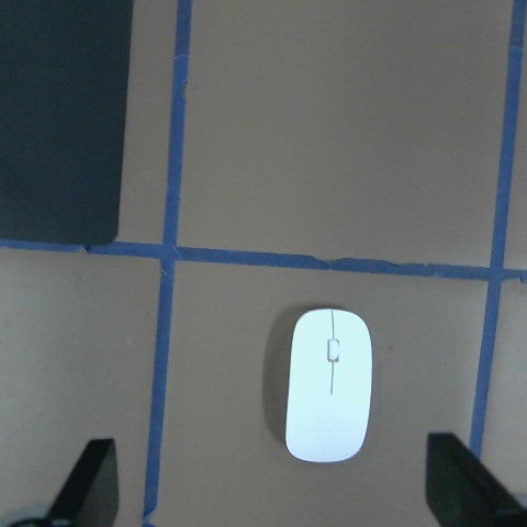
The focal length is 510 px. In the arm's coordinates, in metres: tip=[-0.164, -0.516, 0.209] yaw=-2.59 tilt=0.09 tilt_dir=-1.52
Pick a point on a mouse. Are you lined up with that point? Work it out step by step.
Mouse: at (332, 343)
Where the gripper would land: (238, 338)
Error right in the image ≈ 0.063 m
Error up in the image ≈ -0.001 m
Image right, in the arm's axes = (cos(yaw), sin(yaw)) = (cos(-2.59), sin(-2.59)) = (-0.852, -0.524)
Image up, in the arm's axes = (-sin(yaw), cos(yaw)) = (0.524, -0.852)
Move = error right * image right + error up * image up = 0.063 * (-0.852, -0.524) + (-0.001) * (0.524, -0.852) = (-0.054, -0.032) m
Goal = tip + move = (-0.164, -0.516) + (-0.054, -0.032) = (-0.218, -0.548) m
Distance to move = sqrt((-0.054)^2 + (-0.032)^2) = 0.063 m
Lined up (within 0.02 m)? 0.063 >= 0.02, so no
